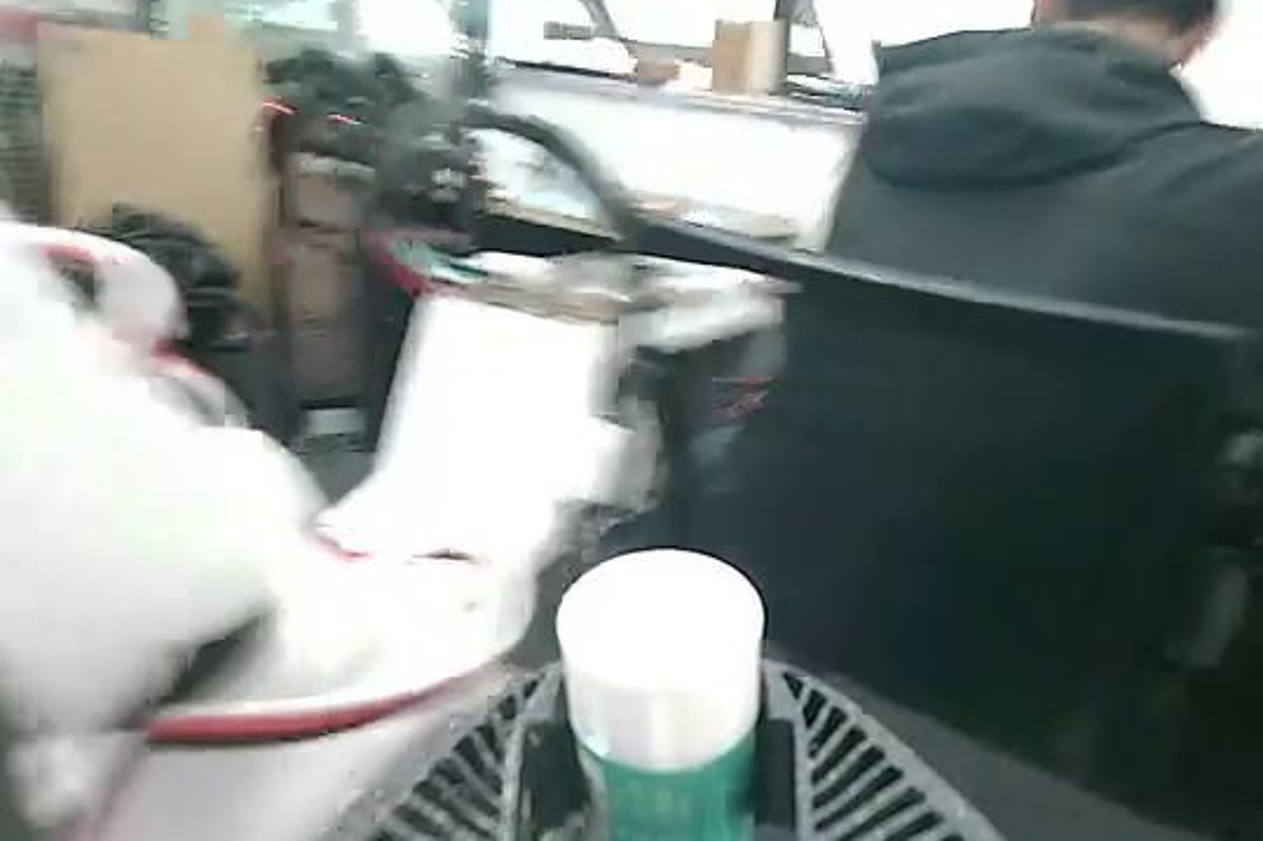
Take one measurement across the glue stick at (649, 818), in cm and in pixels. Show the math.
Physical size: about 2.0 cm
Endpoints: (589, 818), (753, 818)
Size in the image = 753 - 589 = 164 px
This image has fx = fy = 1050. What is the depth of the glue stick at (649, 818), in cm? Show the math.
Depth = focal length * physical size / size in the image = 1050 * 2.0 / 164 = 12.8 cm
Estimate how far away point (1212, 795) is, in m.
1.540
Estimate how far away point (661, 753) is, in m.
0.112
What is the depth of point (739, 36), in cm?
234.9
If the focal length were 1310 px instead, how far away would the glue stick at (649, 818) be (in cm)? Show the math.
Depth = focal length * physical size / size in the image = 1310 * 2.0 / 164 = 16.0 cm
